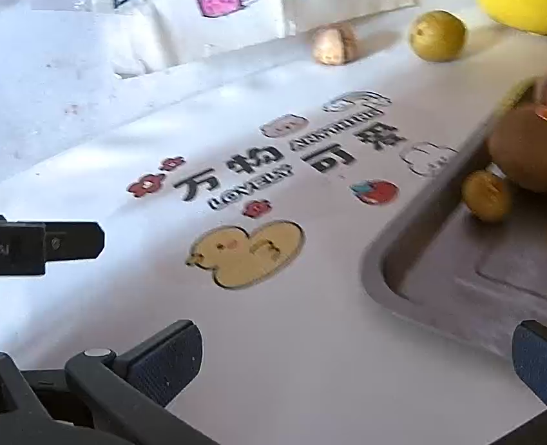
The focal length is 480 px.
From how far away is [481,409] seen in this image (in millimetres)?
177

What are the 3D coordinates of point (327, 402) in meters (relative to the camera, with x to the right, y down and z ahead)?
(0.022, 0.079, 0.200)

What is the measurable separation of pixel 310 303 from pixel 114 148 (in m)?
0.27

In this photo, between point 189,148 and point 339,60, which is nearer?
point 189,148

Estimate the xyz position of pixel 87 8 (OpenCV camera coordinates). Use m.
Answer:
(-0.181, -0.195, 0.398)

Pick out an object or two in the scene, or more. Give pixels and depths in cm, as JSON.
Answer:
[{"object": "green-yellow fruit", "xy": [437, 37], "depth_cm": 41.9}, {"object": "brown kiwi", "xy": [535, 155], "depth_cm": 24.8}]

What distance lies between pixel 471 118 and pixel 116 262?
0.941ft

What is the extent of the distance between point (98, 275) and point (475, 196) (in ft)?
0.78

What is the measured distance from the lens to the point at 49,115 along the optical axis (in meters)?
0.43

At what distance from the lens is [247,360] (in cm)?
22.7

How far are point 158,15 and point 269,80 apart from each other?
0.13 metres

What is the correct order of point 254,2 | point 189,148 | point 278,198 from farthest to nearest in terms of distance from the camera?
point 254,2 > point 189,148 > point 278,198

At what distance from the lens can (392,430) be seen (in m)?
0.18

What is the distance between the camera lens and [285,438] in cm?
19.1

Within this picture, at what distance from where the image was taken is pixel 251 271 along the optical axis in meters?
0.28

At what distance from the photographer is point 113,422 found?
0.230 feet

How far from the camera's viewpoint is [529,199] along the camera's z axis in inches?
10.51

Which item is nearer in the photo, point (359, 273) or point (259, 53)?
point (359, 273)
